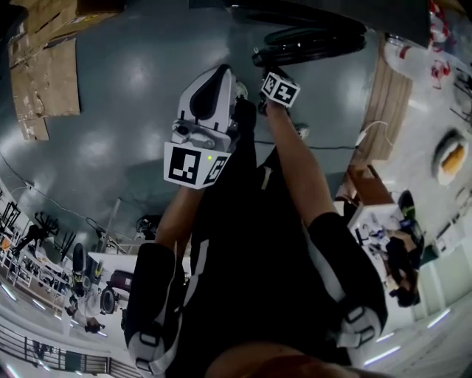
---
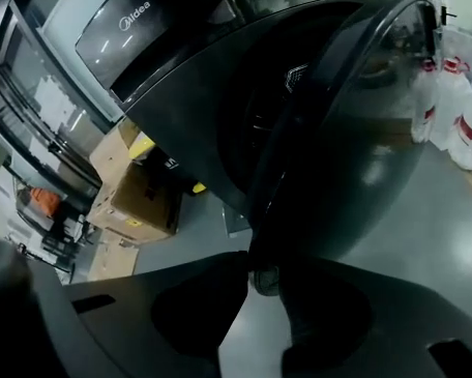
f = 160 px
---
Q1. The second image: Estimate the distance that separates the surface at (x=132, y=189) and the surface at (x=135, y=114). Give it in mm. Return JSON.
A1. {"answer_mm": 801}

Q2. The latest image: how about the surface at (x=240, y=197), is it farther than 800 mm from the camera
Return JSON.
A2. {"answer": false}

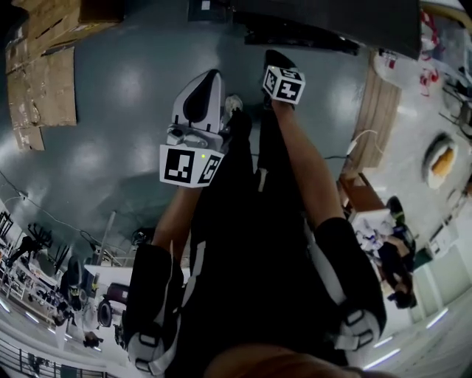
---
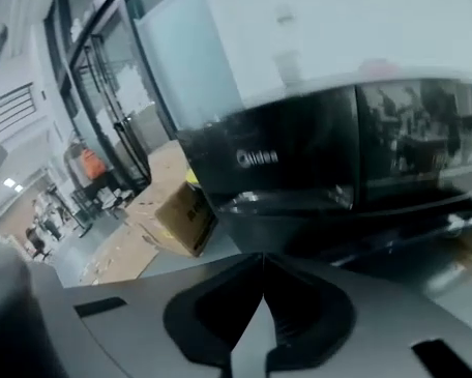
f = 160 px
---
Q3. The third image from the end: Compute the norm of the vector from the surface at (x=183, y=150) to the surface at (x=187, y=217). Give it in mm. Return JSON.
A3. {"answer_mm": 875}

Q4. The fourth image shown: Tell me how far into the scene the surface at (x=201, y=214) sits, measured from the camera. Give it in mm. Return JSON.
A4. {"answer_mm": 1142}

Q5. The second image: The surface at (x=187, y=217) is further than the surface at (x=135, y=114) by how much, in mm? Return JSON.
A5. {"answer_mm": 855}

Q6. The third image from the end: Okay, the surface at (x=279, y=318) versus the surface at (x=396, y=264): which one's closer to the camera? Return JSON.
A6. {"answer": "surface at (x=396, y=264)"}

